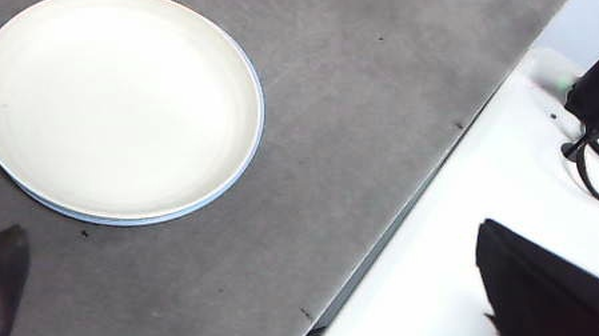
<question>In gripper-forward terms, how far away is the white plate at 116,100 from the tips?
a: 27.9 inches
b: 40.7 inches
c: 13.1 inches
d: 19.1 inches</question>
<answer>c: 13.1 inches</answer>
<question>L/R offset to the blue plate at 140,220 from the tips?
a: right: 3.1 inches
b: left: 3.1 inches</question>
<answer>b: left: 3.1 inches</answer>
<question>Going 4 inches along the direction the fingers point: short of the blue plate at 140,220 still?
a: Yes
b: No</question>
<answer>a: Yes</answer>
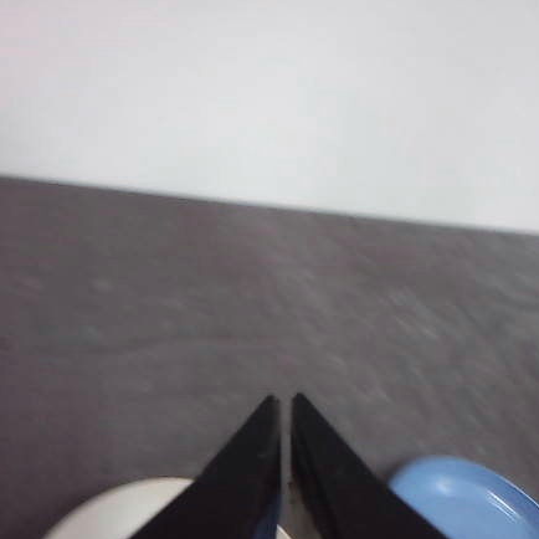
<question>In gripper-forward terms, how far away is the white plate at 117,524 from the tips?
a: 13.9 inches
b: 8.3 inches
c: 23.5 inches</question>
<answer>b: 8.3 inches</answer>
<question>L/R offset to the white plate at 117,524 from the tips?
a: right: 4.7 inches
b: left: 4.7 inches</question>
<answer>b: left: 4.7 inches</answer>
